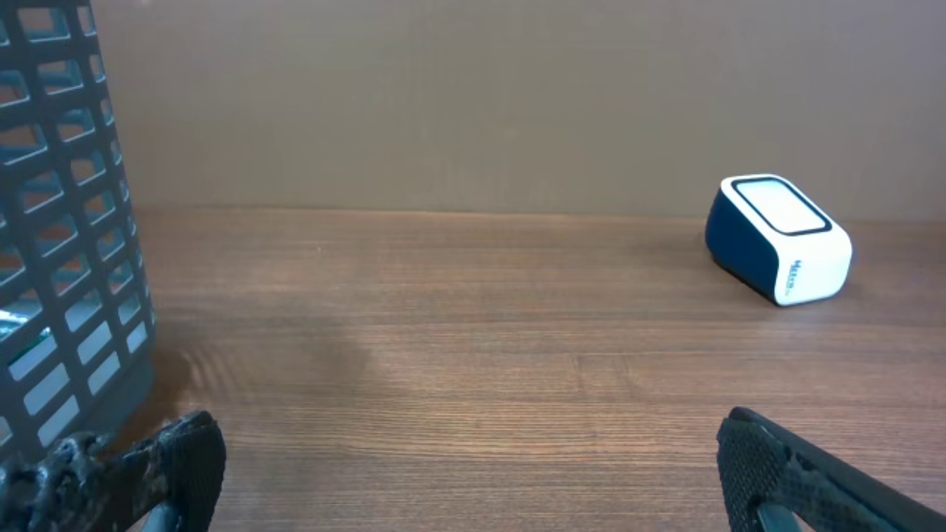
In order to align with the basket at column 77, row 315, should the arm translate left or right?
left
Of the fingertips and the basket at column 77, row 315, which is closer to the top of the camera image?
the basket at column 77, row 315
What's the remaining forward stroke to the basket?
14.2 centimetres
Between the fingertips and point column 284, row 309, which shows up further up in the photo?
point column 284, row 309
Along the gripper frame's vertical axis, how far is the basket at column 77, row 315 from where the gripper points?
6.1 centimetres down
